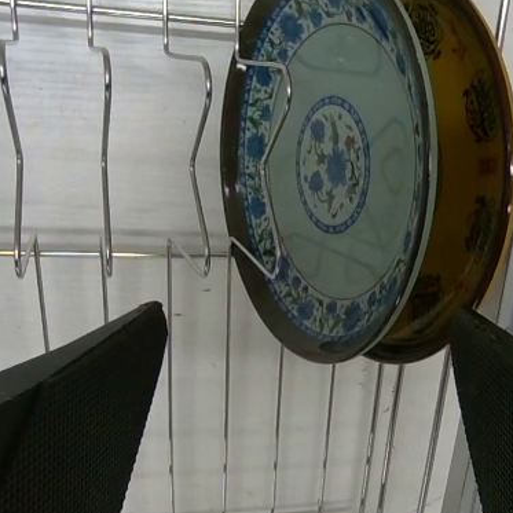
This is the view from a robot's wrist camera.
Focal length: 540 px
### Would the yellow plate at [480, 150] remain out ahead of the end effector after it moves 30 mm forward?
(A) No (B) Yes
B

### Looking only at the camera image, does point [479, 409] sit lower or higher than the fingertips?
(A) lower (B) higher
A

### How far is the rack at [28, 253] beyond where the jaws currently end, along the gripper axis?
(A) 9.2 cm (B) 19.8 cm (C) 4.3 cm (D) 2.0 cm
A

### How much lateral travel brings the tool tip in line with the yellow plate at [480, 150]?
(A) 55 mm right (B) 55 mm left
A

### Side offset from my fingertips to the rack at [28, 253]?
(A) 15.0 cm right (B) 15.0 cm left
B

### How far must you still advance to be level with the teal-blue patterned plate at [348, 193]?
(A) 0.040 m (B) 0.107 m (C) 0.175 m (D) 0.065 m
D

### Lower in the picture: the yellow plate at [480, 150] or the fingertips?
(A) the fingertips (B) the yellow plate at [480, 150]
A

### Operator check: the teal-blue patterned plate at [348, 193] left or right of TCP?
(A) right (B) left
A

